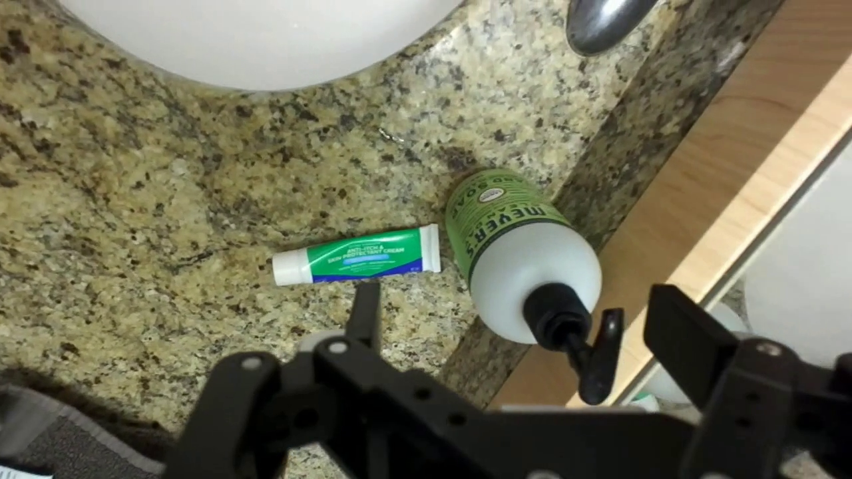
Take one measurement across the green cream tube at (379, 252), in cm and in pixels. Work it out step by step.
True size ≈ 11.5 cm
Opposite edges: (272, 264), (438, 247)
Apparent size = √((438 − 272)² + (264 − 247)²) = 167 px
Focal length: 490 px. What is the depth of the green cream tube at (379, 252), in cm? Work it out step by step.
Depth = focal length × true size ÷ apparent size = 490 × 11.5 ÷ 167 = 33.7 cm
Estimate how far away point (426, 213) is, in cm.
34.7
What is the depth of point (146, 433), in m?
0.390
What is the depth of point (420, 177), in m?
0.335
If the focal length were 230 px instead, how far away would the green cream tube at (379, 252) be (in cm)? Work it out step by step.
Depth = focal length × true size ÷ apparent size = 230 × 11.5 ÷ 167 = 15.8 cm
